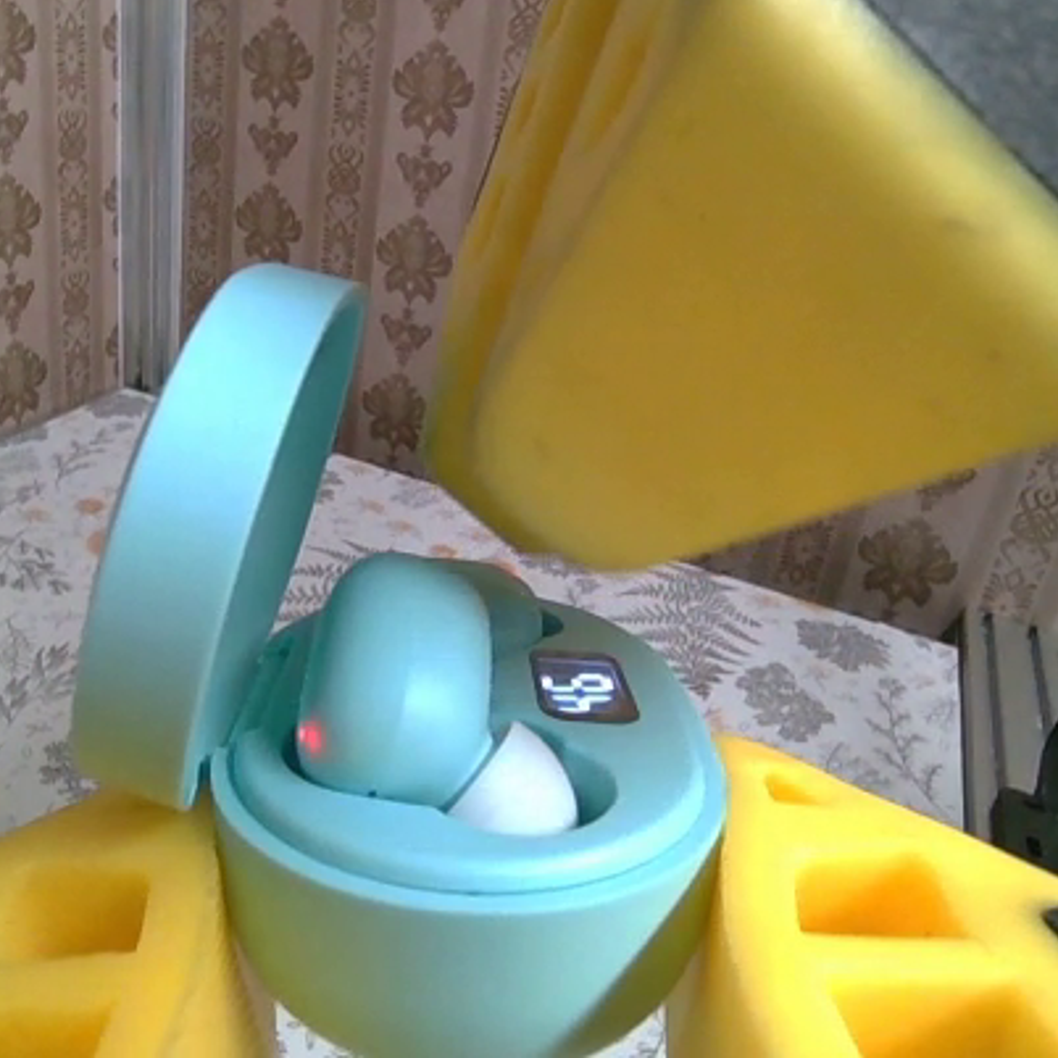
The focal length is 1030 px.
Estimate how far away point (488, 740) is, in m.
0.078
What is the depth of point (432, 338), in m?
0.858
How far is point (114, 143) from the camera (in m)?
0.883
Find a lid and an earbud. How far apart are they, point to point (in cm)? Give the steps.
Lid: at (230, 459), depth ≈ 7.2 cm
Earbud: at (393, 714), depth ≈ 7.5 cm
Difference across the image ≈ 2.2 cm
Depth difference = 7.5 - 7.2 = 0.3 cm
Total distance = sqrt(difference across the image^2 + depth difference^2) = sqrt(2.2^2 + 0.3^2) = 2.2 cm
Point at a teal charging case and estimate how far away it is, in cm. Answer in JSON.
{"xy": [417, 932], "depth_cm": 6.8}
